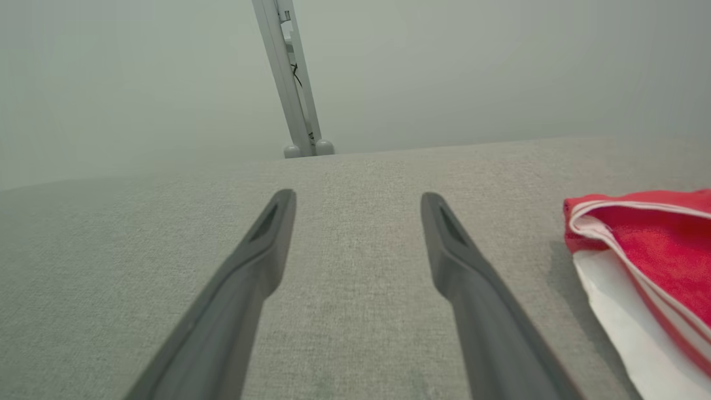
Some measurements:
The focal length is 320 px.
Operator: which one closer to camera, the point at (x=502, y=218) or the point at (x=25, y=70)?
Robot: the point at (x=502, y=218)
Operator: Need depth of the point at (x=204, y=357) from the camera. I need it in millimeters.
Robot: 61 mm
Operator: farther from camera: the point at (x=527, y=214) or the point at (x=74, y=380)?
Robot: the point at (x=527, y=214)
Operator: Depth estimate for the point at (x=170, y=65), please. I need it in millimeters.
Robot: 633 mm
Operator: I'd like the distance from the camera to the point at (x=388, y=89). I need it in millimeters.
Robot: 630 mm
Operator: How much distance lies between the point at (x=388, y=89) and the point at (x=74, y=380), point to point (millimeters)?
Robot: 597 mm
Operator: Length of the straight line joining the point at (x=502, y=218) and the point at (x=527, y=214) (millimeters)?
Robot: 21 mm
